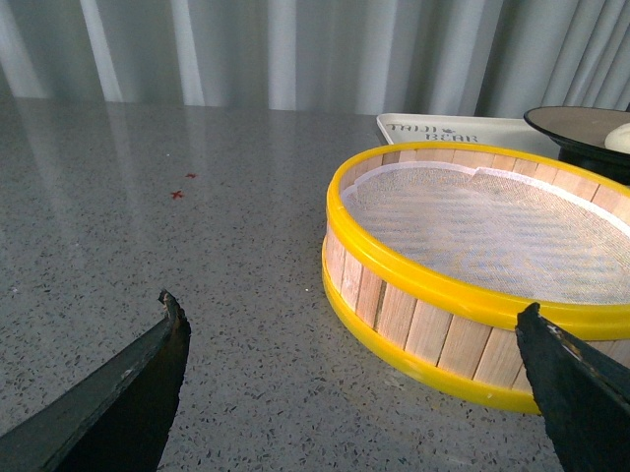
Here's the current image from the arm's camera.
distance from camera to the spot at pixel (x=164, y=335) (cm): 8.3
the spot at pixel (x=138, y=200) range from camera (cm): 37.8
lens-to-spot at pixel (x=548, y=29) distance (cm): 60.4
distance from camera to the spot at pixel (x=159, y=126) (cm): 57.6
the spot at pixel (x=192, y=190) z distance from camera (cm): 39.9
the spot at pixel (x=48, y=93) depth value (cm): 67.5
